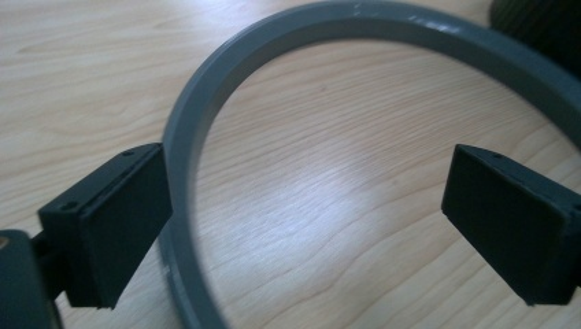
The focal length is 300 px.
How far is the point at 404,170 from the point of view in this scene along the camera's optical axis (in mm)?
161

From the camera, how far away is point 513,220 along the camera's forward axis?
0.072 m

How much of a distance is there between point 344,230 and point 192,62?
134 mm

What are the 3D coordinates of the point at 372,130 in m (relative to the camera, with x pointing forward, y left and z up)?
(0.172, -0.047, 0.019)

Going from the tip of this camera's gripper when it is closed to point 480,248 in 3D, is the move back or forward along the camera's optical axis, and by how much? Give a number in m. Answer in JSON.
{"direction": "back", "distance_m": 0.029}

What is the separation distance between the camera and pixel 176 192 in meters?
0.119

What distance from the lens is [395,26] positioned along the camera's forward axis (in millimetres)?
206

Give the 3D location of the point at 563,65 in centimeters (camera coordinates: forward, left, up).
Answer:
(18.8, -17.4, 6.3)

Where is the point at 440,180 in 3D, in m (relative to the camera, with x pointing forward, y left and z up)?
(0.160, -0.081, -0.009)

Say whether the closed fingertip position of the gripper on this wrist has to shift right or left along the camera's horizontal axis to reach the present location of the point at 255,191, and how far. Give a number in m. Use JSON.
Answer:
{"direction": "left", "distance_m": 0.027}

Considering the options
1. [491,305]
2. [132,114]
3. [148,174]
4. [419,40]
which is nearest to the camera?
[148,174]

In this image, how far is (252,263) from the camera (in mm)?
128

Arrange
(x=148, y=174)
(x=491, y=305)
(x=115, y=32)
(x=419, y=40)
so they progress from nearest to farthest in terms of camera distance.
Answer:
1. (x=148, y=174)
2. (x=491, y=305)
3. (x=115, y=32)
4. (x=419, y=40)

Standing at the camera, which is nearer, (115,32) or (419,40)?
(115,32)

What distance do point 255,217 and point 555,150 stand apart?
18.6 centimetres

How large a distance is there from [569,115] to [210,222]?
22.3 centimetres

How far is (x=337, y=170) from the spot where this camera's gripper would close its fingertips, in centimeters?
4.7

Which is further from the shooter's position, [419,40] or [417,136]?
[419,40]

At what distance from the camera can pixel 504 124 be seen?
7.36 inches

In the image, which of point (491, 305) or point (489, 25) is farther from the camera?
point (489, 25)

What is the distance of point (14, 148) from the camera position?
141 mm

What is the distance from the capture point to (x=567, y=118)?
185 millimetres

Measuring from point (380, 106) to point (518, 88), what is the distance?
102 millimetres

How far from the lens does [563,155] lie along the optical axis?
17.9 cm

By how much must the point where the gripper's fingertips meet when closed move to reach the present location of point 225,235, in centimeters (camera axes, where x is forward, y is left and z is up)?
(2.1, 3.9, -3.0)

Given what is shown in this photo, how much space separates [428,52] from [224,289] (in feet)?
0.671

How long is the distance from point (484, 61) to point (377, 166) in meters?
0.122
